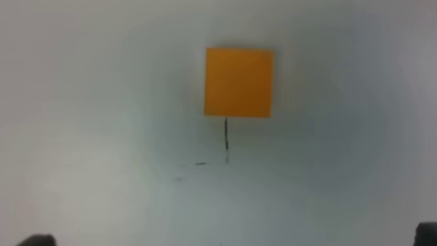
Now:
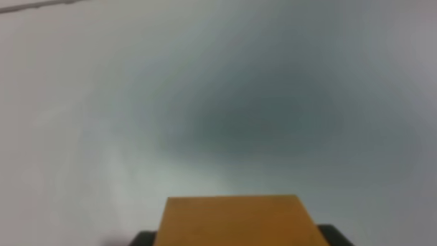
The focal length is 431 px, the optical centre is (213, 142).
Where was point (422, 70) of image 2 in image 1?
out of view
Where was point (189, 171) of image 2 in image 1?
out of view
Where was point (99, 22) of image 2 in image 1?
out of view
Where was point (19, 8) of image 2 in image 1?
out of view
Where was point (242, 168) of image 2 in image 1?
out of view
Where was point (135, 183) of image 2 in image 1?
out of view
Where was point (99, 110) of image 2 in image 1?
out of view
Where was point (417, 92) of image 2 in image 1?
out of view
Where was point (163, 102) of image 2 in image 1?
out of view
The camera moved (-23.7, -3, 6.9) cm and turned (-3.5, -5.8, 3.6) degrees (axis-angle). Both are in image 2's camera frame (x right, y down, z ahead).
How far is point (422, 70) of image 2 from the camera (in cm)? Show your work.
Same point in image 1: out of view, so can't triangulate
Estimated depth ≈ 22.5 cm
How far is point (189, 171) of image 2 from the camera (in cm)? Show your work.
Same point in image 1: out of view, so can't triangulate
Estimated depth ≈ 23.8 cm
